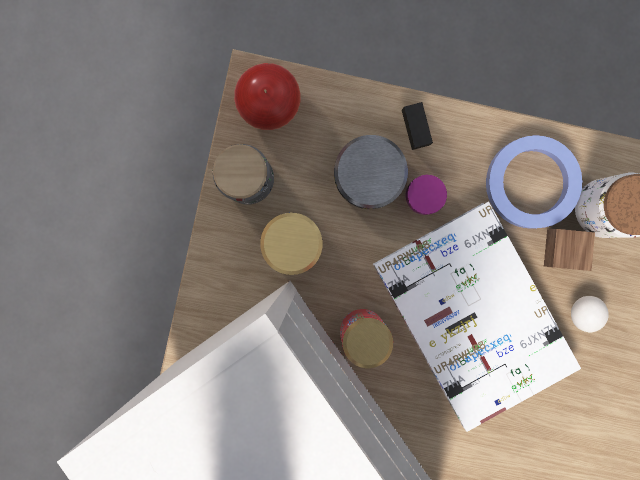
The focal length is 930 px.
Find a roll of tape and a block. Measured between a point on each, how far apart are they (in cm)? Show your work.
Roll of tape: pixel (565, 167), depth ≈ 108.2 cm
Block: pixel (417, 126), depth ≈ 107.6 cm
Gap across the image ≈ 17.9 cm
Depth gap = 108.2 - 107.6 = 0.6 cm
Straight-line distance = √(gap across the image² + depth gap²) = √(17.9² + 0.6²) = 17.9 cm
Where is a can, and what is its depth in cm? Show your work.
Pixel: (370, 172)
Opposite edges: (334, 172), (407, 172)
Size in pixels = 407 - 334 = 73 px
Actual size ≈ 8.4 cm
Distance from the camera = focal length · actual size / size in pixels = 930 · 8.4 / 73 = 107.0 cm
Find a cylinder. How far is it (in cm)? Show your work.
Pixel: (426, 194)
Opposite edges: (406, 195), (446, 195)
Size in pixels = 446 - 406 = 40 px
Actual size ≈ 4.6 cm
Distance from the camera = focal length · actual size / size in pixels = 930 · 4.6 / 40 = 107.0 cm
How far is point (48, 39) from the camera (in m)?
2.050
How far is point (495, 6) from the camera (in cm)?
205.0
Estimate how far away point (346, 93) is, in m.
1.106
